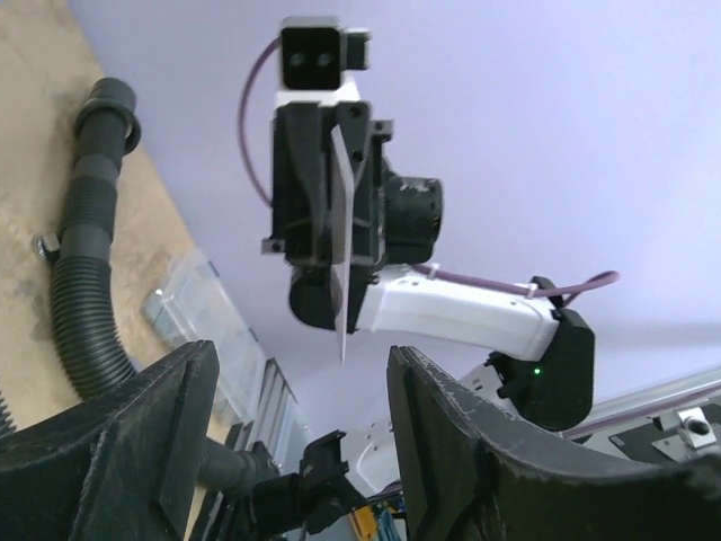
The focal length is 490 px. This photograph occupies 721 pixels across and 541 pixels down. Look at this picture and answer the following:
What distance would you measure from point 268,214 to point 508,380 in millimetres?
455

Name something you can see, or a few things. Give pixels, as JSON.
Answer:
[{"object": "card", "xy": [339, 260]}]

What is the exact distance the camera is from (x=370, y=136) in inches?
11.90

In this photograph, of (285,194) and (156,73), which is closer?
(285,194)

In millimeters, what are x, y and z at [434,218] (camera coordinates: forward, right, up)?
(394, 58, 42)

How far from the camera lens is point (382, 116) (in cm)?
72.0

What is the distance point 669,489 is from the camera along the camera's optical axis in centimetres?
3.8

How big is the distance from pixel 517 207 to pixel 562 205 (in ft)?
0.220

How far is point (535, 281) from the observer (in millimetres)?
500

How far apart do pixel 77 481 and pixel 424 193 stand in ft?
1.163

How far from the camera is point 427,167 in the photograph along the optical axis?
0.743 metres

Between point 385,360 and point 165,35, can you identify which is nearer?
point 165,35

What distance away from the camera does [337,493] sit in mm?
535

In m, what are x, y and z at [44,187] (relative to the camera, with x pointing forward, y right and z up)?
(0.445, -0.306, 0.080)

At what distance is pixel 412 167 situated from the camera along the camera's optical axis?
74.3 centimetres

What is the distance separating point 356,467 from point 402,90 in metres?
0.511

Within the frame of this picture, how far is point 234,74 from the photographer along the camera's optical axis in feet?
2.296

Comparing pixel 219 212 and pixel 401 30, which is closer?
pixel 401 30
